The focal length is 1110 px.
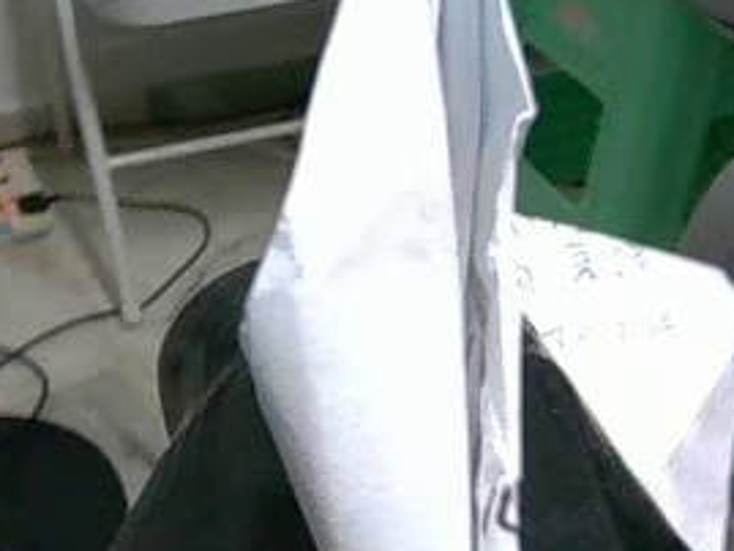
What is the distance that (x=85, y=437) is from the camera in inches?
42.74

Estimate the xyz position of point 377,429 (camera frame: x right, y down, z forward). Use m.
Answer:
(0.000, 0.008, 0.059)

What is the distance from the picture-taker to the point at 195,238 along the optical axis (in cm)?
134.4

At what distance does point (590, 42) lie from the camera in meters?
0.989

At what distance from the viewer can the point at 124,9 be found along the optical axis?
3.474 feet

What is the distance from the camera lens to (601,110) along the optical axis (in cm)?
98.6

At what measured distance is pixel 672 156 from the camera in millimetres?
947

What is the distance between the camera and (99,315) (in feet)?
4.048

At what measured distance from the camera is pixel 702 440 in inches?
4.69

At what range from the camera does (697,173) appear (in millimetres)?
964
